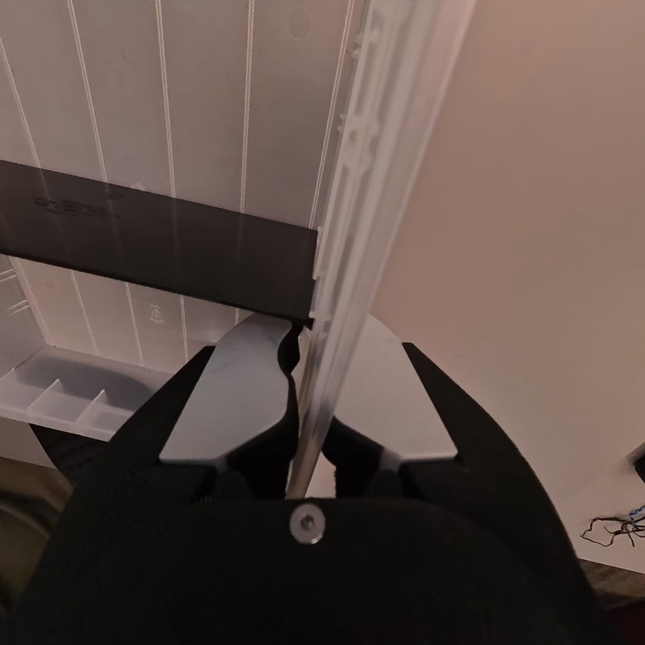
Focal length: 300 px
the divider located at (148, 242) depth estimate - 108 millimetres
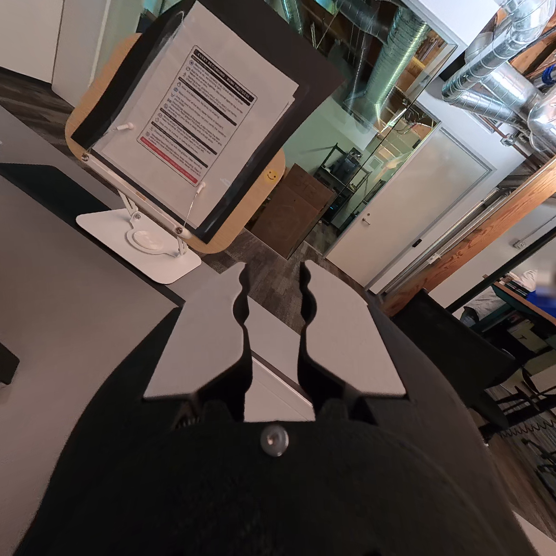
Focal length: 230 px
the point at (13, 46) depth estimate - 2118 millimetres
